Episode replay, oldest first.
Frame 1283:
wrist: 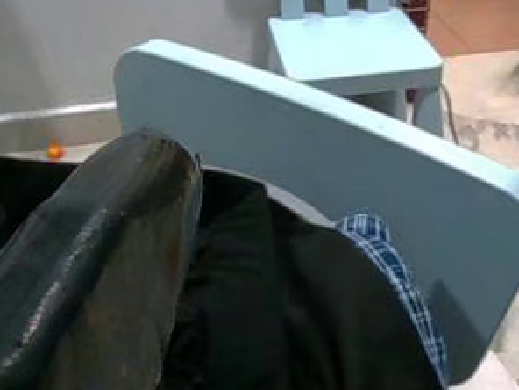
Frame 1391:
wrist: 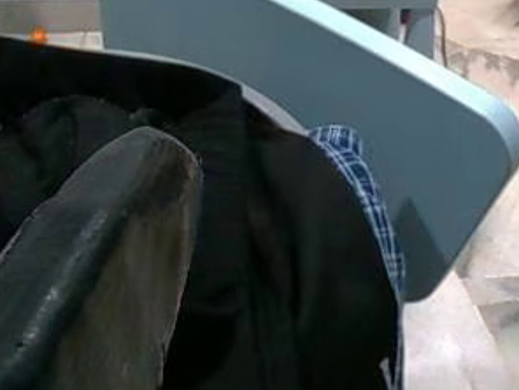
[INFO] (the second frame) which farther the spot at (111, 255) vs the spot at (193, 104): the spot at (193, 104)
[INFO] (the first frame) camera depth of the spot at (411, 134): 0.457 m
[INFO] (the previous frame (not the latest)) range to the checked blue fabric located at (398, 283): 0.417 m
